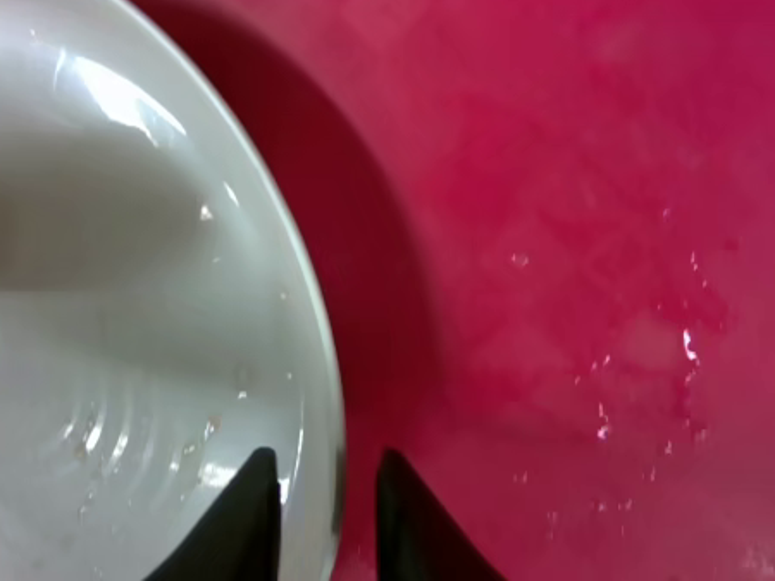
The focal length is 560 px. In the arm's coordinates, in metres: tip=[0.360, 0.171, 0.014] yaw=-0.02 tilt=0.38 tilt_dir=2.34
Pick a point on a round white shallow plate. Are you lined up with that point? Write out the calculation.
Round white shallow plate: at (59, 345)
Where the gripper would land: (346, 437)
Gap right in the picture ≈ -0.067 m
Gap up in the picture ≈ 0.012 m
Picture right, in the arm's axes = (cos(yaw), sin(yaw)) = (cos(-0.02), sin(-0.02)) = (1.000, -0.020)
Picture up, in the arm's axes = (-sin(yaw), cos(yaw)) = (0.020, 1.000)
Move = gap right * picture right + gap up * picture up = -0.067 * (1.000, -0.020) + 0.012 * (0.020, 1.000) = (-0.067, 0.013) m
Target = tip + move = (0.360, 0.171) + (-0.067, 0.013) = (0.293, 0.184) m
Distance to move = sqrt((-0.067)^2 + 0.013^2) = 0.068 m
Lined up (within 0.02 m)? 0.068 >= 0.02, so no
